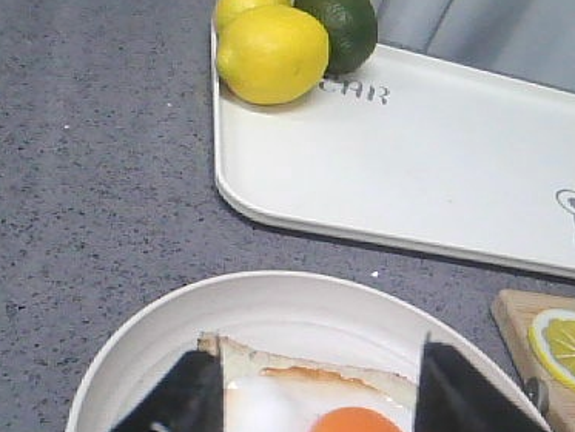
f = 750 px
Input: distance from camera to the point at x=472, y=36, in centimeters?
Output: Looks like 72 cm.
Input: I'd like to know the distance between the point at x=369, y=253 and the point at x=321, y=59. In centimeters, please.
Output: 15 cm or so.
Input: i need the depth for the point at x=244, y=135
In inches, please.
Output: It's 19 in away.
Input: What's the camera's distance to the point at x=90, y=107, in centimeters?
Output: I'd estimate 45 cm.
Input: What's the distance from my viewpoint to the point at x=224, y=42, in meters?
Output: Somewhere near 0.49 m.
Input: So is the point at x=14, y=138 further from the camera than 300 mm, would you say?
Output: Yes.
